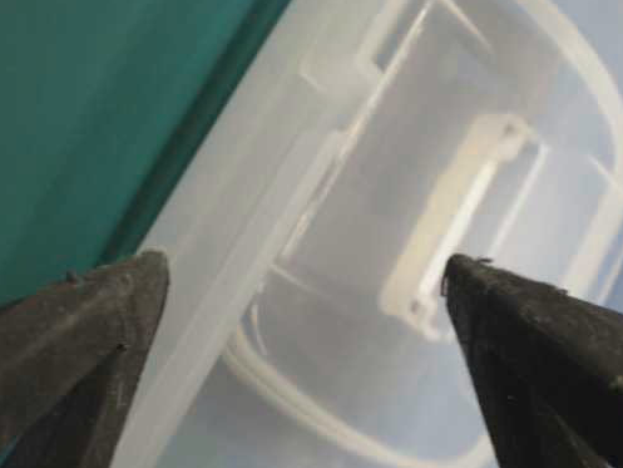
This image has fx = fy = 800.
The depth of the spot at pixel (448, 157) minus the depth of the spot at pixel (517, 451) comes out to 5 in.
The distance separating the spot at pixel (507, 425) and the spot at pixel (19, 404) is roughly 3 in.
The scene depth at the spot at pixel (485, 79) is 10 in.
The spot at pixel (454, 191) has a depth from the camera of 10 in.
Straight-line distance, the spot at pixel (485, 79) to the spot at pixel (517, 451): 6 in.
